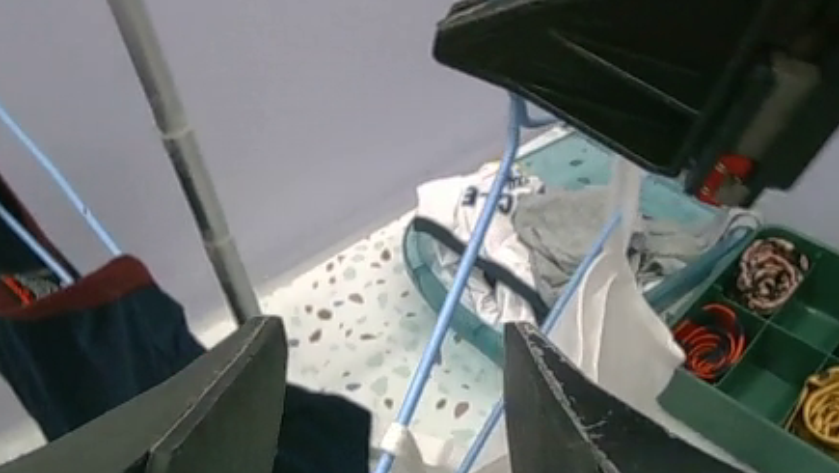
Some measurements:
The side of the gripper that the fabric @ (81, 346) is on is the left.
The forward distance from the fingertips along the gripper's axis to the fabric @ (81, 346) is 15 centimetres.
